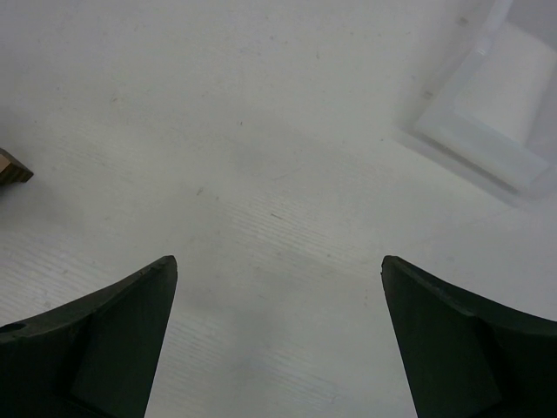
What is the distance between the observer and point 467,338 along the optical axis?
0.266 feet

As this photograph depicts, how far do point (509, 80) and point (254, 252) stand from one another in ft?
0.94

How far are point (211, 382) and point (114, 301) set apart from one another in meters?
0.18

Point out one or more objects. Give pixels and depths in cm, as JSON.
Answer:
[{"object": "tan block", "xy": [11, 167], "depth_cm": 22.6}]

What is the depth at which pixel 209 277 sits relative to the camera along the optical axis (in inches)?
9.93

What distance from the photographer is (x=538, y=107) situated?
12.45 inches

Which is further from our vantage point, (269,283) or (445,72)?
(445,72)

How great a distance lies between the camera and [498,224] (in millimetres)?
294

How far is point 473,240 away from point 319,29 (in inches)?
8.93

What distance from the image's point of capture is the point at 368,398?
0.26 meters

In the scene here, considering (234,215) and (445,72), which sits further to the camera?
(445,72)

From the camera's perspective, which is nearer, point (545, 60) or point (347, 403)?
point (347, 403)

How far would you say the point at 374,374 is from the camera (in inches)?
10.19

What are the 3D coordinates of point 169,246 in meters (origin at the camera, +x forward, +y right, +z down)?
(0.252, -0.086, 0.024)

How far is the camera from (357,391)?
10.04 inches

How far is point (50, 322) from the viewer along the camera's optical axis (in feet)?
0.26

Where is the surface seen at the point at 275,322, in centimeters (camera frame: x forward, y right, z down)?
(25.5, -0.7, 8.0)

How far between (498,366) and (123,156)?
0.26 metres
